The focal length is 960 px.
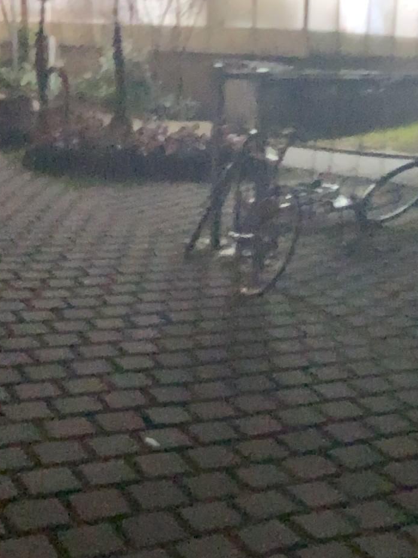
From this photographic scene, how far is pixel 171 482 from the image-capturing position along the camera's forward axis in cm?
320

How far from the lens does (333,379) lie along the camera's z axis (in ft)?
13.9

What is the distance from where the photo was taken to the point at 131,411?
3.77m

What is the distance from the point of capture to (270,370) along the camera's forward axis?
4.32 meters

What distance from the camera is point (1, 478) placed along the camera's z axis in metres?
3.14

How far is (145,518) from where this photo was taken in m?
2.96

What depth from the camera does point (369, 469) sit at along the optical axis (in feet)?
11.0
